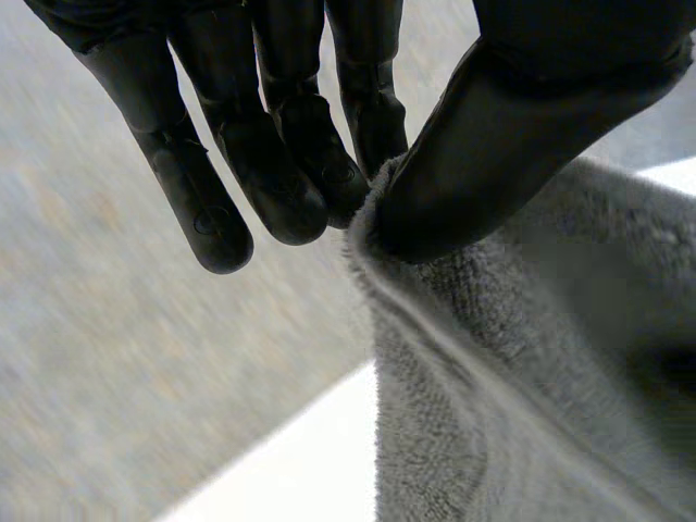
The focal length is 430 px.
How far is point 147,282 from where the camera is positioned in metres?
0.600

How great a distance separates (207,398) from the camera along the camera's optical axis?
0.620 meters

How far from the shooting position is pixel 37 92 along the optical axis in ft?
1.850

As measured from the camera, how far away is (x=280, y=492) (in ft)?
1.727

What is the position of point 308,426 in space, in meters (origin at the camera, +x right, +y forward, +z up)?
(-0.060, 0.622, -0.237)

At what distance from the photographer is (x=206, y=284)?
628 millimetres

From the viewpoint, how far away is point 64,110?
0.574m

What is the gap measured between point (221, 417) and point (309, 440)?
13.9 cm

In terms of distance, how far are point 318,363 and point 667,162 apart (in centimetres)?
96.3

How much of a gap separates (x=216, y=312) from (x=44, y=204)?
0.267 meters

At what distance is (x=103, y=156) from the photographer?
23.13 inches

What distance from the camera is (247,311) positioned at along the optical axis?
64.8 centimetres

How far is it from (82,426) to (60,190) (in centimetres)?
31.8

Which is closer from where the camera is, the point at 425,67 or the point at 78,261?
the point at 78,261

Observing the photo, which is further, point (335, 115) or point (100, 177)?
point (335, 115)

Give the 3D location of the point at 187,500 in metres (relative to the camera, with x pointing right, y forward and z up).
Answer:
(-0.228, 0.597, -0.334)

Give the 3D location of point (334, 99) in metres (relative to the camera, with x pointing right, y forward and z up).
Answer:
(-0.025, 0.714, 0.277)

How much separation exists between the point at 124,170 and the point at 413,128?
0.477 m

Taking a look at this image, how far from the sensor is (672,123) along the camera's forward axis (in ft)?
3.362

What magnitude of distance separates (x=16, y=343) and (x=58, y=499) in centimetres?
21.1

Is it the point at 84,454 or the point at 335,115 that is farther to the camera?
the point at 335,115
